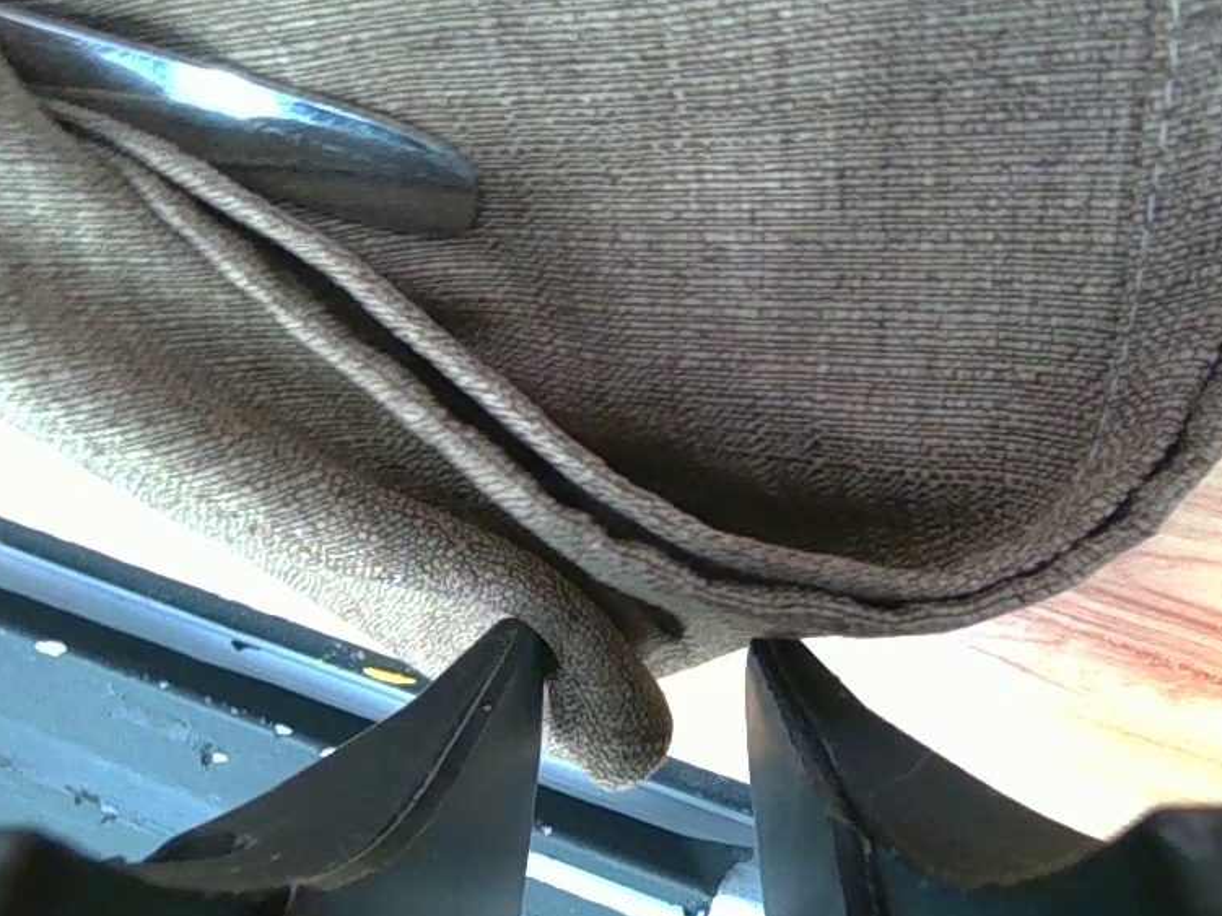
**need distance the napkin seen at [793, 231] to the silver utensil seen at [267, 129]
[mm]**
62 millimetres

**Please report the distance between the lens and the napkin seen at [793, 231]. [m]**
0.112 metres

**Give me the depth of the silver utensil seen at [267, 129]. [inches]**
4.8 inches

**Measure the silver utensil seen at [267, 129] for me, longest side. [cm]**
6.0 centimetres

